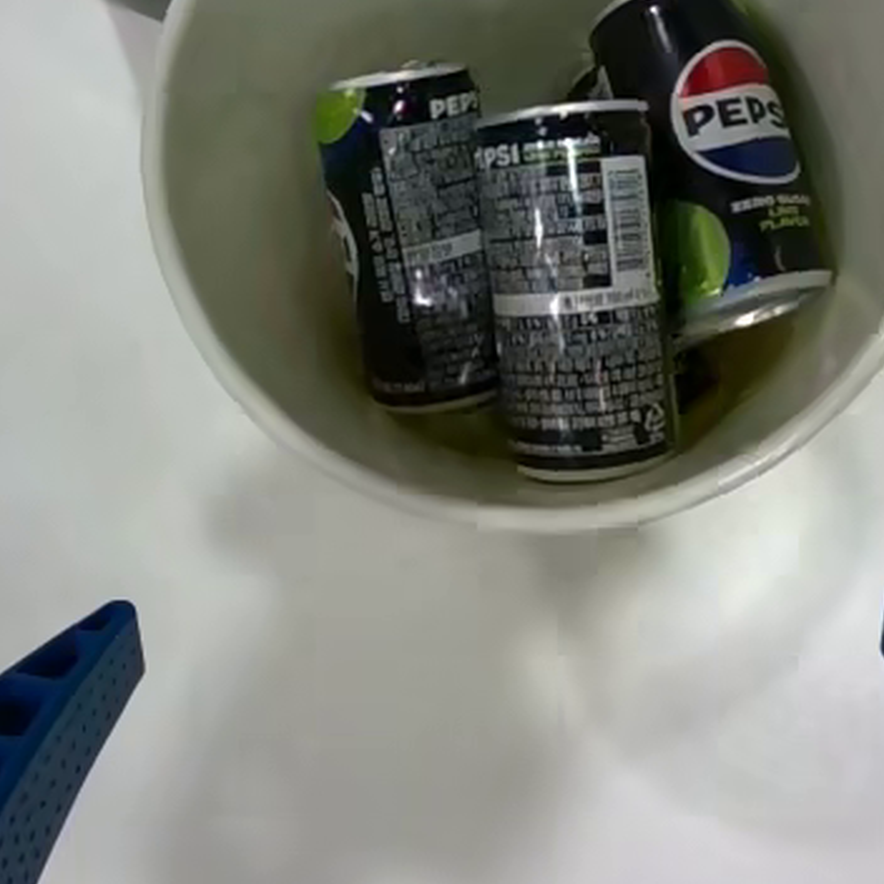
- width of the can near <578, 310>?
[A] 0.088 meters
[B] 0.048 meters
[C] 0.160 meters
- B
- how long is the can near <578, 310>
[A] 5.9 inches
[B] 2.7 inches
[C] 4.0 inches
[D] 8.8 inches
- C
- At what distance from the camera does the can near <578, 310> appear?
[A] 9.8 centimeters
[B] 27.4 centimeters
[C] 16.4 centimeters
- B
